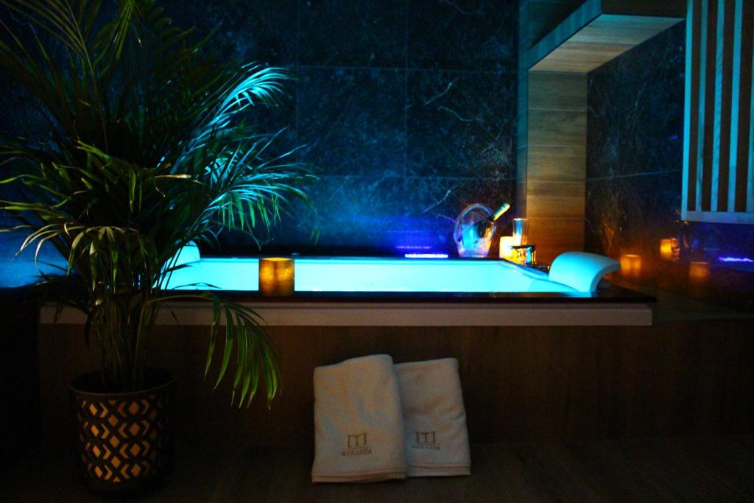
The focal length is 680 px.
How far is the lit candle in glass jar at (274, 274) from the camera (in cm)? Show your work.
Edges: (276, 257), (276, 296)
Real span ≈ 13.5 cm
Apparent span = 296 - 257 = 39 px
Distance from the camera = focal length * real span / apparent span = 680 * 13.5 / 39 = 235.4 cm
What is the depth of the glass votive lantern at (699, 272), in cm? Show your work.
Edges: (699, 261), (699, 282)
Real span ≈ 8.6 cm
Apparent span = 282 - 261 = 21 px
Distance from the camera = focal length * real span / apparent span = 680 * 8.6 / 21 = 278.5 cm
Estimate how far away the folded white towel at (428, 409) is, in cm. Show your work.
Edges: (426, 360), (440, 476)
Real span ≈ 38.2 cm
Apparent span = sqrt((440 - 426)^2 + (476 - 360)^2) = 117 px
Distance from the camera = focal length * real span / apparent span = 680 * 38.2 / 117 = 222.0 cm
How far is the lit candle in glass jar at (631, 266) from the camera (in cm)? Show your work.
Edges: (630, 253), (630, 276)
Real span ≈ 11.1 cm
Apparent span = 276 - 253 = 23 px
Distance from the camera = focal length * real span / apparent span = 680 * 11.1 / 23 = 328.2 cm
